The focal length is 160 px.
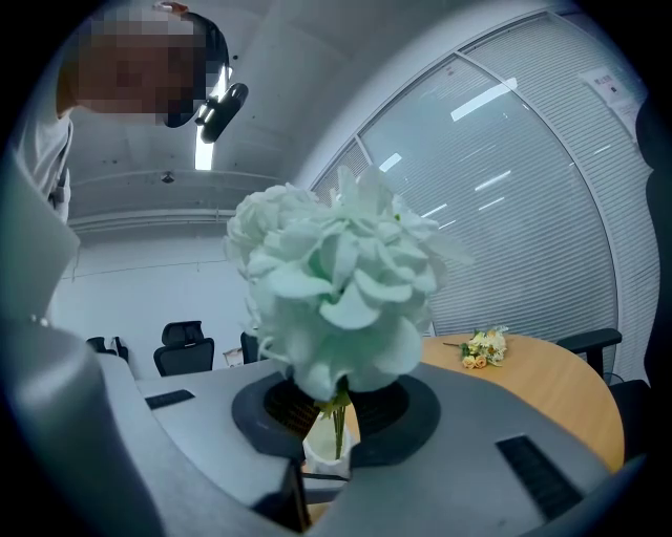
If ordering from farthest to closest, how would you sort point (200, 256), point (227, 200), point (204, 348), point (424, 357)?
point (227, 200), point (200, 256), point (204, 348), point (424, 357)

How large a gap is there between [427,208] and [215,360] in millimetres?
3020

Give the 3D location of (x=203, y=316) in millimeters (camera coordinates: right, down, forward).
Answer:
(-1989, 709, 1864)

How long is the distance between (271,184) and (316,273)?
10.435 ft

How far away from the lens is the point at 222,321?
1.988 meters

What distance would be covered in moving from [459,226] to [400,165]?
0.573 metres

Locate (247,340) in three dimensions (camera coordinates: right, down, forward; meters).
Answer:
(-0.835, 0.664, 1.265)

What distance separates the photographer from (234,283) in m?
2.249

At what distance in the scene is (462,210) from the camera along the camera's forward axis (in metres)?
0.696

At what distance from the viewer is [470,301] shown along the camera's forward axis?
0.692m

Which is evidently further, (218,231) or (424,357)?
(218,231)

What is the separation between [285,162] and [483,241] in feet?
9.149

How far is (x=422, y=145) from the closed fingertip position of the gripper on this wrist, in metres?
1.218

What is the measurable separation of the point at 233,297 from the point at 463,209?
2.840 m

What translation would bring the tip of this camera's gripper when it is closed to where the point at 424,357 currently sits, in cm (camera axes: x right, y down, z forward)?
(36.8, 32.0, 45.8)

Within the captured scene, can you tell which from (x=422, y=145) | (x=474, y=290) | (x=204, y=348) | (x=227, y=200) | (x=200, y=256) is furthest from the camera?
(x=227, y=200)

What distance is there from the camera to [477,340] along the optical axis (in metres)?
0.397

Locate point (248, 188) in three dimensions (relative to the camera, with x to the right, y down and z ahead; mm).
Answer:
(-1584, -1407, 2398)

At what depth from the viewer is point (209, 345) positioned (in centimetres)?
98.9

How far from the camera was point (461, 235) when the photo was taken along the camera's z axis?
717 millimetres

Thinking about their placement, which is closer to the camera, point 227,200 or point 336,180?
point 336,180

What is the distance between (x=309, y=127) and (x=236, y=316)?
2.888 m

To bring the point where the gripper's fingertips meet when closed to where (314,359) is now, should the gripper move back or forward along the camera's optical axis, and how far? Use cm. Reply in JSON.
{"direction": "back", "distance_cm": 5.2}

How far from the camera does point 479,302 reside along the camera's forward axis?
0.658m

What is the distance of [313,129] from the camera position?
1.619 metres

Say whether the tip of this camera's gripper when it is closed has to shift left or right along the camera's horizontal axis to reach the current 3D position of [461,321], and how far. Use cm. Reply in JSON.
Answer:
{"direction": "right", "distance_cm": 69.1}

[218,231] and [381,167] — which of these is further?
[218,231]
